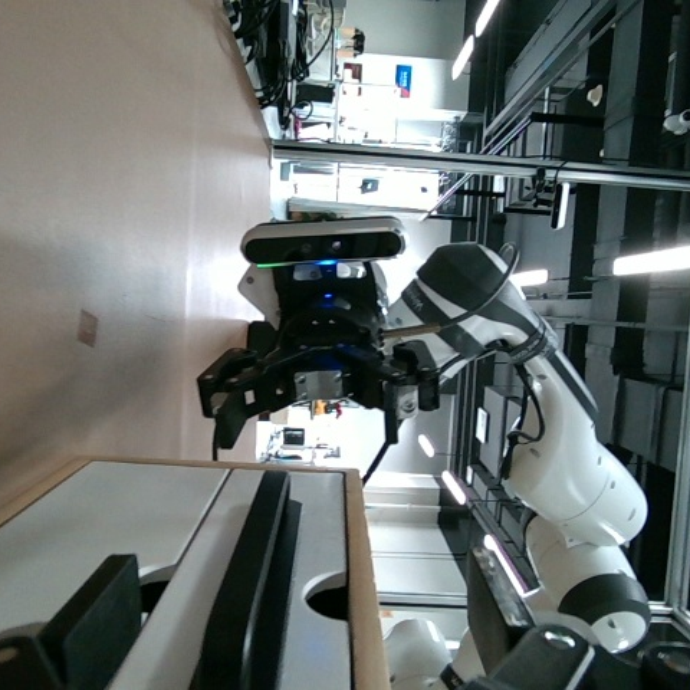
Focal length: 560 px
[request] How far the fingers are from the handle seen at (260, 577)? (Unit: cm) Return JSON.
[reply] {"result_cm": 5.0}
